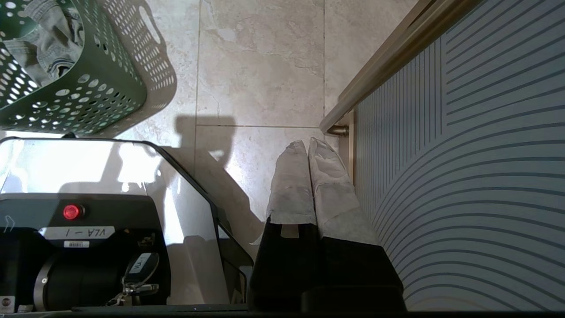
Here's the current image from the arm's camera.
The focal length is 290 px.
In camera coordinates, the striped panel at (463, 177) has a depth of 27.1 cm.
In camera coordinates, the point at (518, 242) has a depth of 20.9 cm.
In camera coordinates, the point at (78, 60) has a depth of 40.9 cm.
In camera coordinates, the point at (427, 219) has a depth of 33.0 cm.
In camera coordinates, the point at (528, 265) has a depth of 20.1 cm.
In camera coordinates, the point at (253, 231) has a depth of 71.7 cm.
